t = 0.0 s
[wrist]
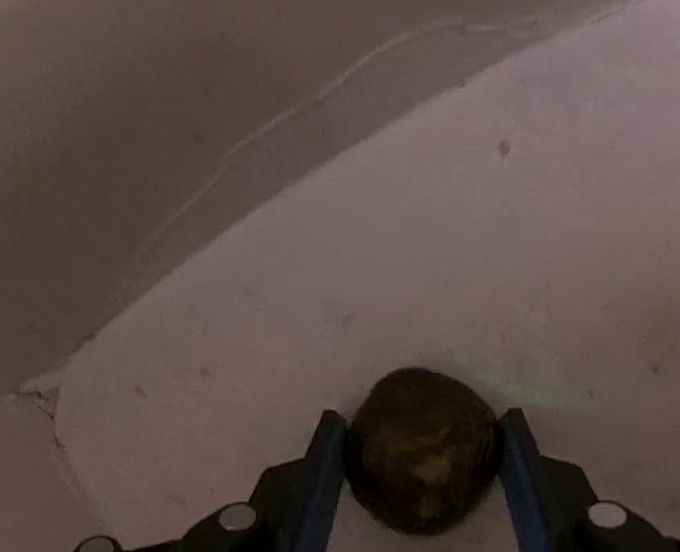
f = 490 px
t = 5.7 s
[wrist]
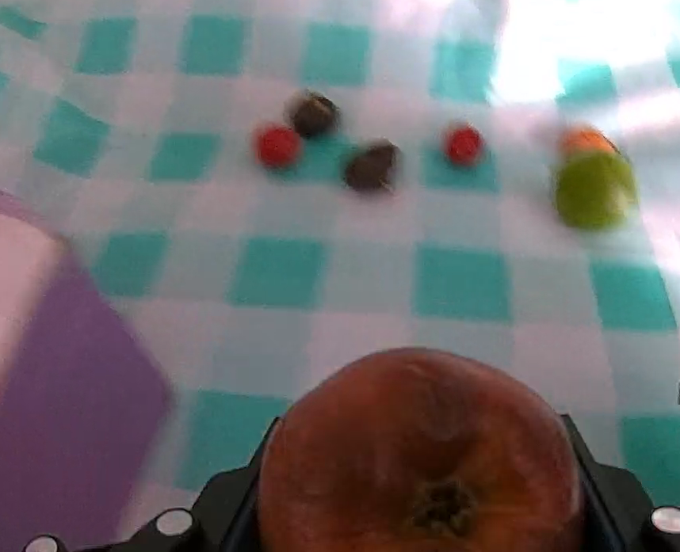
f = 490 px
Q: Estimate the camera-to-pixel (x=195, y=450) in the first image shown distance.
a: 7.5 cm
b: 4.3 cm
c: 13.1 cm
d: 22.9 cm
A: c
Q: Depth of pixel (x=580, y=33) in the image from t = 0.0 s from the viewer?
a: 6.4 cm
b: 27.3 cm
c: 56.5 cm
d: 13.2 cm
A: d
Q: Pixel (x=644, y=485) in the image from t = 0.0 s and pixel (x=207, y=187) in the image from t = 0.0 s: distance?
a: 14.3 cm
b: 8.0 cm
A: a
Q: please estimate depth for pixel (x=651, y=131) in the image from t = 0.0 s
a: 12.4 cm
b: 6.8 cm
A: a
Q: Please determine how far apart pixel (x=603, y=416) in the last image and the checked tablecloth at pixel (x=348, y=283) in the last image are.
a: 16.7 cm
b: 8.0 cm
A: a
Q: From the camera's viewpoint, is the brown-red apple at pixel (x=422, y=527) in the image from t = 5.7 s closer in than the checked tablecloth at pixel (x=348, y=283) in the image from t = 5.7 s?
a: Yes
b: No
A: a
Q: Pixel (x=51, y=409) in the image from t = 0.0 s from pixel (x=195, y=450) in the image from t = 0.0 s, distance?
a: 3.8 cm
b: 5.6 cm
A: b
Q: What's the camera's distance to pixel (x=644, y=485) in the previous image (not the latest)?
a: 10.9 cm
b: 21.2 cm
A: a
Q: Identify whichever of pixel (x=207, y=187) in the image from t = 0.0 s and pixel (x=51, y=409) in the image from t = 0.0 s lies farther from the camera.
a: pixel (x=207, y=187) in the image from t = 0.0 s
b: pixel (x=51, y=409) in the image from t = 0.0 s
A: b
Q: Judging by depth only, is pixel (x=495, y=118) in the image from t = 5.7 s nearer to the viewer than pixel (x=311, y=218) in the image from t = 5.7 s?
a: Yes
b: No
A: b
